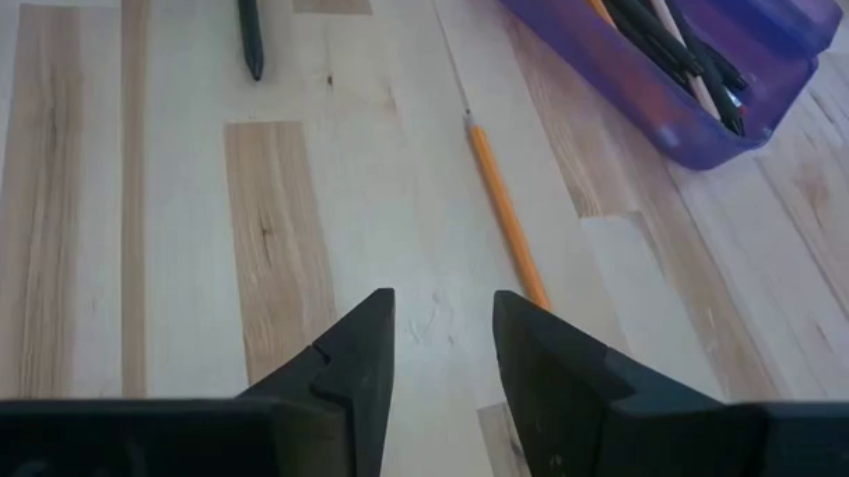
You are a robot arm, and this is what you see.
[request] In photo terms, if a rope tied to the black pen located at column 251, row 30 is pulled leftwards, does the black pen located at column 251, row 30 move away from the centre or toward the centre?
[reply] Away from the centre
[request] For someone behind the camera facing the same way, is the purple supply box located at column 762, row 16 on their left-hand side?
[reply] No
